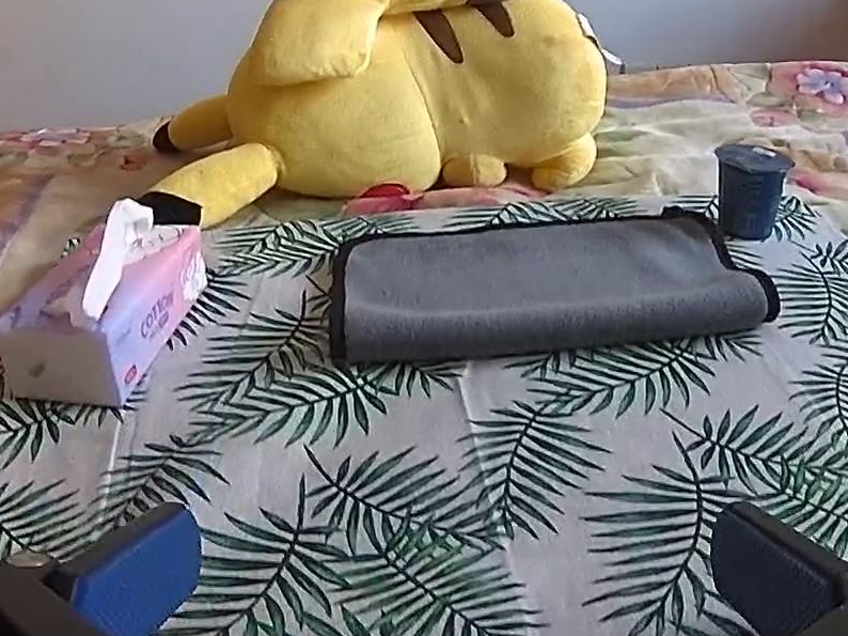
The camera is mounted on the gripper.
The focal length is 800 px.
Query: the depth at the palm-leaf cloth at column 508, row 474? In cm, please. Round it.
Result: 40 cm
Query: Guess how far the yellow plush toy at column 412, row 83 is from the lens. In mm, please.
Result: 745 mm
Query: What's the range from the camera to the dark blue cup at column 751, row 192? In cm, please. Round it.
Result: 61 cm
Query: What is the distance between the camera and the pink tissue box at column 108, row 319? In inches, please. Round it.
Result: 17 in
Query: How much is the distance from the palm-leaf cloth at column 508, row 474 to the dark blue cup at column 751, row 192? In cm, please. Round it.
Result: 35 cm
